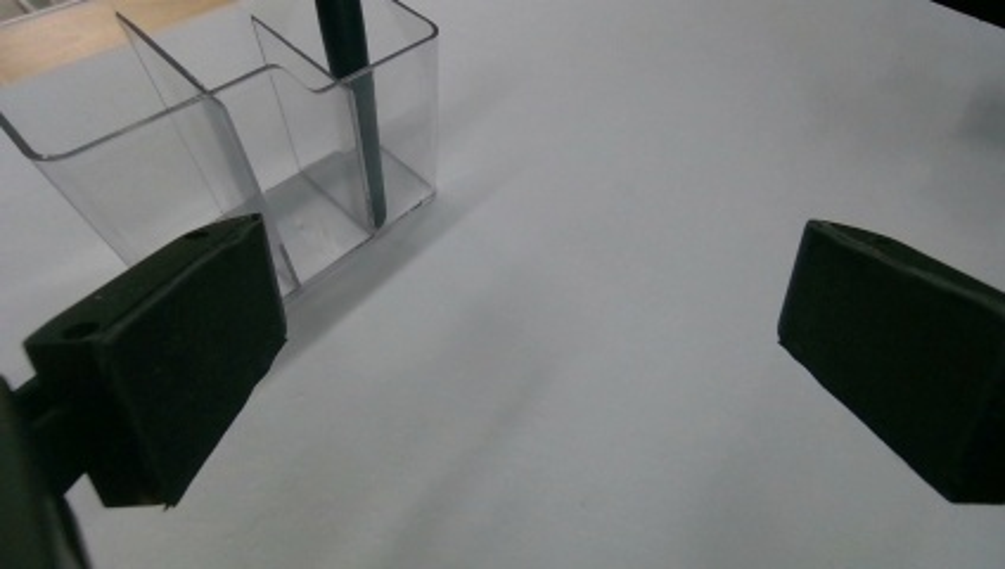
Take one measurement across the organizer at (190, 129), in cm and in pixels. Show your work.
Actual size ~ 13.8 cm
Edges: (33, 159), (435, 145)
Apparent size = sqrt((435 - 33)**2 + (159 - 145)**2) = 402 px
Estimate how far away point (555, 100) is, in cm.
30.9
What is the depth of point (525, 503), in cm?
18.2
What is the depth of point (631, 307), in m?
0.232
